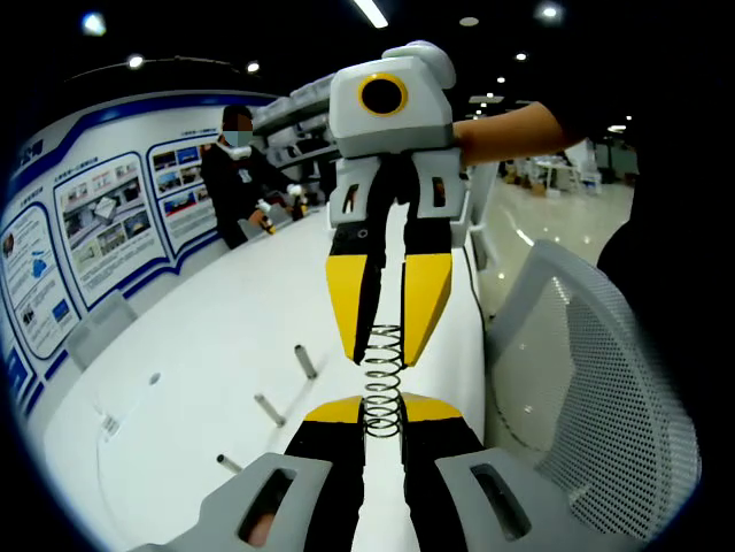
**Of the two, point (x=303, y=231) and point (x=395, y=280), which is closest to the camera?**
Point (x=395, y=280) is nearer the lens.

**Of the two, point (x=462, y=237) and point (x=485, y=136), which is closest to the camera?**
Point (x=462, y=237) is nearer the lens.

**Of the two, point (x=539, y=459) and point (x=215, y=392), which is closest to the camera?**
Point (x=539, y=459) is nearer the lens.

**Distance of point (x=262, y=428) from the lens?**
That's 24.5 centimeters.

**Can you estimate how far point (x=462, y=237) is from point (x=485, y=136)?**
I'd say 18.7 centimeters.

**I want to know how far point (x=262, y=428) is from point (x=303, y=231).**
Approximately 100.8 centimeters.

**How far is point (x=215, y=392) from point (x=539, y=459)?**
The distance is about 44.9 centimeters.

